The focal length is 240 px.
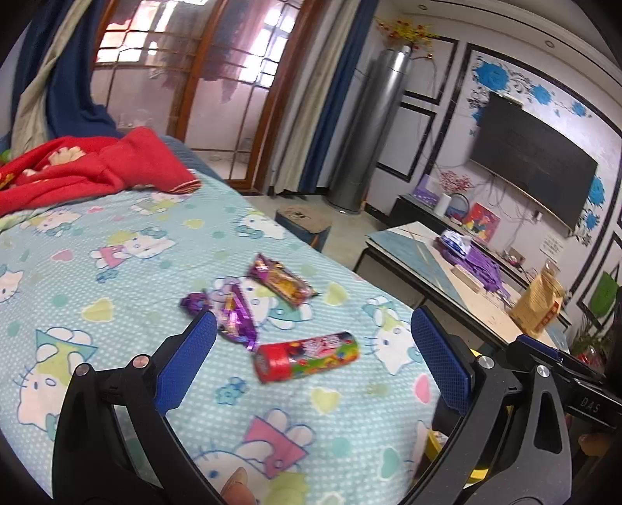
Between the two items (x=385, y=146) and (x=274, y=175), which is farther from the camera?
(x=385, y=146)

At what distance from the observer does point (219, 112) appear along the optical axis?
1572 millimetres

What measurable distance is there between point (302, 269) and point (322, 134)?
1938 mm

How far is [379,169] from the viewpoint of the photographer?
2442mm

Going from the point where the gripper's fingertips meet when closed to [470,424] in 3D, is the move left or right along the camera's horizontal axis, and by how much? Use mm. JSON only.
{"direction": "right", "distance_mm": 42}

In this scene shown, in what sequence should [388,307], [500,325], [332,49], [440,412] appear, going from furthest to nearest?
[332,49]
[500,325]
[388,307]
[440,412]

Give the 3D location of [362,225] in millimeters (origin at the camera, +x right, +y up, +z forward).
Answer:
(493, 209, 2267)

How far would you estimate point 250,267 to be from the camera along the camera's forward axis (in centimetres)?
30.9

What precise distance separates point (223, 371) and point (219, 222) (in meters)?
0.26

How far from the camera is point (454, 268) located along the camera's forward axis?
887 mm

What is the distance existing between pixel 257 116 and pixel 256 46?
65.0 centimetres

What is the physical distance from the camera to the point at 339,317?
28.4 centimetres

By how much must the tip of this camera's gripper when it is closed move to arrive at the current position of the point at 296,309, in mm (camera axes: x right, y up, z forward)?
(-16, -37, 142)

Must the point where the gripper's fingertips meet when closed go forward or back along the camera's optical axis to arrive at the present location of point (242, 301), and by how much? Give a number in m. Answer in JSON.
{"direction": "forward", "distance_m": 0.085}

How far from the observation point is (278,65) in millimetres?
1599

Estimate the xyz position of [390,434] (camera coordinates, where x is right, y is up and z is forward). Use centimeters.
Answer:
(6.8, -16.1, 15.1)

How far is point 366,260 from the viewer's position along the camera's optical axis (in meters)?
0.91

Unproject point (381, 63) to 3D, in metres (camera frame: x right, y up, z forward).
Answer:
(0.697, 1.814, 1.768)

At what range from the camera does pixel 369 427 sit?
0.15 metres

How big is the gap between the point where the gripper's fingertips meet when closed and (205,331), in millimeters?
59

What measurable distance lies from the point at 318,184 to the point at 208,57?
1.69 m

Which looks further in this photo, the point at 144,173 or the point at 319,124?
the point at 319,124

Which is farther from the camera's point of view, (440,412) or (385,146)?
(385,146)

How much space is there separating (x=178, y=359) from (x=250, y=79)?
2.09m

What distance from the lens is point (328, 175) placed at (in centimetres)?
253.9

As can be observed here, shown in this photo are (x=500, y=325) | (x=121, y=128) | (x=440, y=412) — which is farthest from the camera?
(x=121, y=128)

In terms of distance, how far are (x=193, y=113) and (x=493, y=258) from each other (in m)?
2.55
